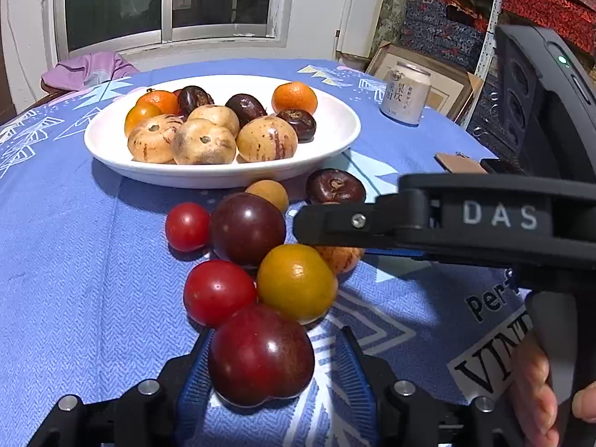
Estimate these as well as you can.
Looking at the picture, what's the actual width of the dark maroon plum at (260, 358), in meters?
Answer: 0.038 m
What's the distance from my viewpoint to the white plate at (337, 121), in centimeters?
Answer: 25.5 cm
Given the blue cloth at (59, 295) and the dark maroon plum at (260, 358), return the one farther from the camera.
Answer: the blue cloth
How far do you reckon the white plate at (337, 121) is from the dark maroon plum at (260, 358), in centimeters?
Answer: 24.9 cm
